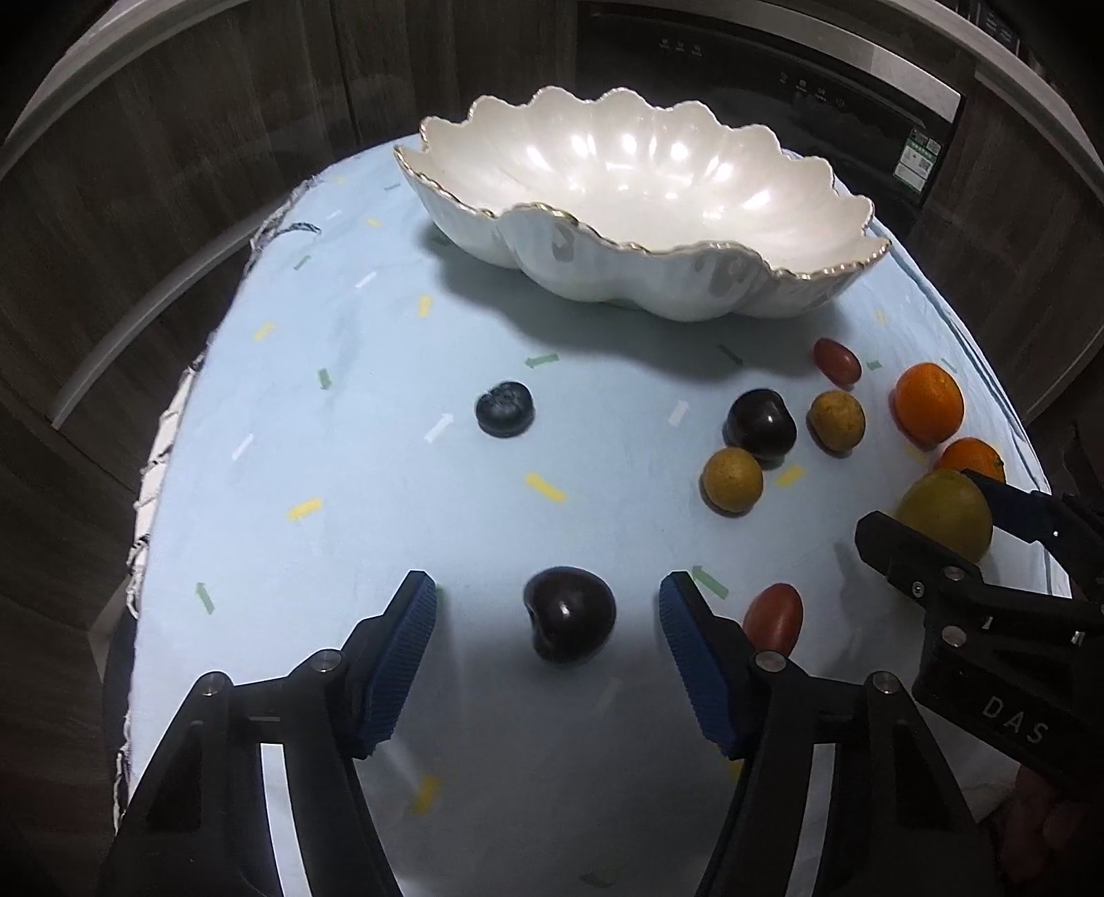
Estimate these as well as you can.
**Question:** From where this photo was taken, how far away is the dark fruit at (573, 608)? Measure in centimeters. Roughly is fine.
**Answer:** 11

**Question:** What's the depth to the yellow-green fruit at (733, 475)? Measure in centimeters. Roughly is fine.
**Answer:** 13

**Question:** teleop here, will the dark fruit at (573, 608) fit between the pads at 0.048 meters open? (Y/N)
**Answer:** Y

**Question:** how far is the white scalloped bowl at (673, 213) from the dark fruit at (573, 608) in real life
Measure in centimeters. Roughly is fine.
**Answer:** 26

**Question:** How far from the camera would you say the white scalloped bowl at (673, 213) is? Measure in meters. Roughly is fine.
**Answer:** 0.24

